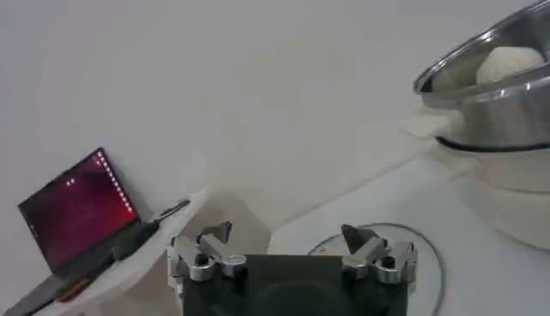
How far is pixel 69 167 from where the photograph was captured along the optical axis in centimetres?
84.9

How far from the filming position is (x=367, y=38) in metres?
0.619

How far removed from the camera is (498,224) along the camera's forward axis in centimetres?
34.6

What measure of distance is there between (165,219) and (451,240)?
58.3cm

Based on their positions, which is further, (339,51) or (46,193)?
(46,193)

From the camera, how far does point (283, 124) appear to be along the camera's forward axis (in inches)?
27.95

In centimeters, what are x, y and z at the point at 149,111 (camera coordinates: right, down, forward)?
(-32.9, -12.6, 75.6)

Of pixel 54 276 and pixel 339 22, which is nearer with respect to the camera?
pixel 339 22

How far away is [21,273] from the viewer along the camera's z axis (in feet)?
3.326

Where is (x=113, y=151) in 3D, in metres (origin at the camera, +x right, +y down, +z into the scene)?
(-0.460, -0.020, 0.810)

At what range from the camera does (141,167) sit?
2.658 feet

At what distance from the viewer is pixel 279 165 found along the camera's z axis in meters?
0.745

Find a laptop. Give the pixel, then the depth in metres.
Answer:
(78,208), 0.843 metres

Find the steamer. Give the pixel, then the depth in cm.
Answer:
[498, 99], 24.1 cm

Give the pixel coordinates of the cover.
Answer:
[421,262]

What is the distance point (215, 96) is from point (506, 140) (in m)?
0.599

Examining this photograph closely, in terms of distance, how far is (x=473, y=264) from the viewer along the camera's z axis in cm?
36.2

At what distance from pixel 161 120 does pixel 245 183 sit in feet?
0.925

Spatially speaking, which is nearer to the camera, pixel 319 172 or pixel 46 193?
pixel 319 172

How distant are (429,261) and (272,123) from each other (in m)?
0.449
